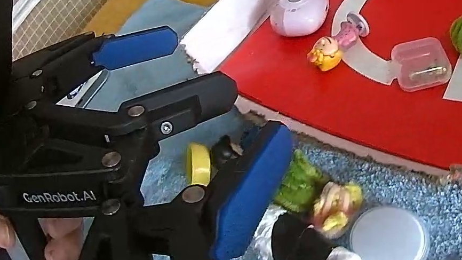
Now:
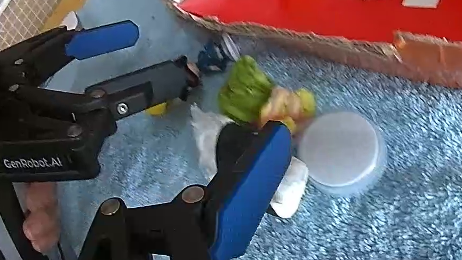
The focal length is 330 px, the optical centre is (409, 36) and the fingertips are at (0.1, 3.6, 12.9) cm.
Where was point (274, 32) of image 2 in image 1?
[319, 134]
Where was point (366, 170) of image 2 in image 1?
out of view
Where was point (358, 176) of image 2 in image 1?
out of view
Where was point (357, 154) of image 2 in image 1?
[404, 246]
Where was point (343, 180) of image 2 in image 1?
out of view
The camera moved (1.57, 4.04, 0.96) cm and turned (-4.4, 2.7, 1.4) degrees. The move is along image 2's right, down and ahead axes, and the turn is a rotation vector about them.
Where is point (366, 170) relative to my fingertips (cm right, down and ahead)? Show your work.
In image 1: out of view, so can't triangulate
Estimated depth ≈ 12.6 cm
Right of the camera ≈ -1.7 cm
Down from the camera ≈ 5.5 cm
Offset = (right, down, depth) - fingertips = (-1.7, 5.5, 12.6) - (0.1, 3.6, 12.9) = (-1.8, 1.9, -0.3) cm
Between the fingers? maybe
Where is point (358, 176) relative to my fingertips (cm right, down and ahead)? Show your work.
In image 1: out of view, so can't triangulate
Estimated depth ≈ 12.4 cm
Right of the camera ≈ -2.1 cm
Down from the camera ≈ 5.7 cm
Offset = (right, down, depth) - fingertips = (-2.1, 5.7, 12.4) - (0.1, 3.6, 12.9) = (-2.2, 2.1, -0.5) cm
Between the fingers? no
